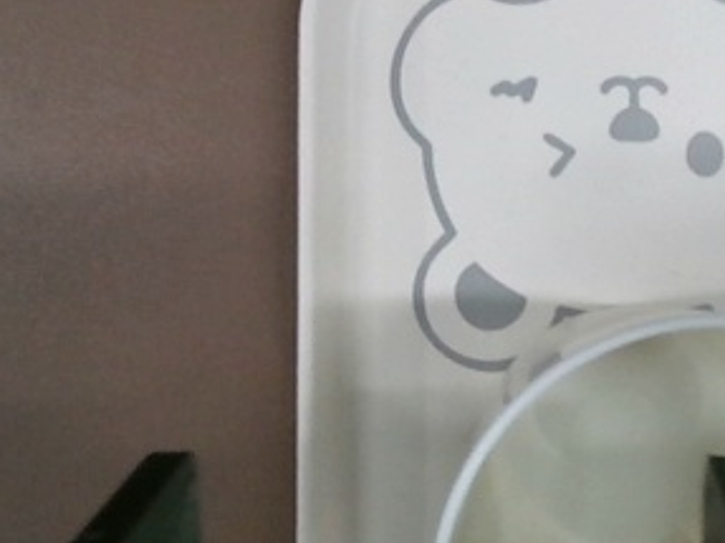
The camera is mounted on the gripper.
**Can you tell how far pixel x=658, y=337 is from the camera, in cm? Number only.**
19.8

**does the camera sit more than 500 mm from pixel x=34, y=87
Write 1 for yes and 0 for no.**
0

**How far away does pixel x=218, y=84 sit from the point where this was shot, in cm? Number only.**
21.4

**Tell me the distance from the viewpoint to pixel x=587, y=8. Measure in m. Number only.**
0.202

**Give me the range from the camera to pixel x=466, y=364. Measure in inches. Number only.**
8.3

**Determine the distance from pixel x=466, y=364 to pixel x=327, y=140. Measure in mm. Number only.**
56

